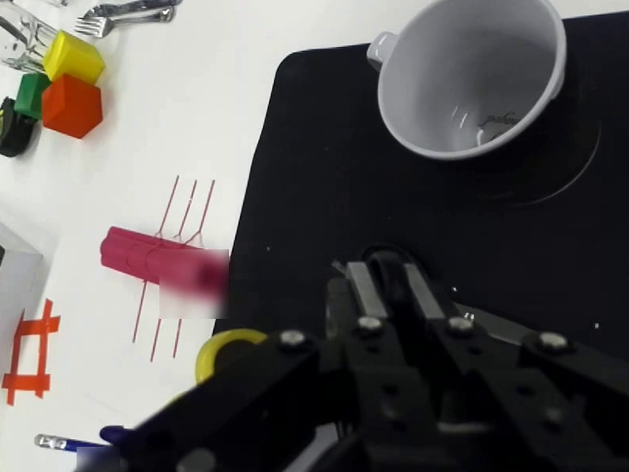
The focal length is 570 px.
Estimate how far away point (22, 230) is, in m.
0.746
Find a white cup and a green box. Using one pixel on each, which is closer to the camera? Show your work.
White cup: pixel (473, 62), depth: about 32.5 cm
Green box: pixel (35, 82), depth: about 71.2 cm
Depths: 32.5 < 71.2
Closer to the camera: white cup
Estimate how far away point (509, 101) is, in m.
0.349
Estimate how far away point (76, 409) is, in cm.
58.6
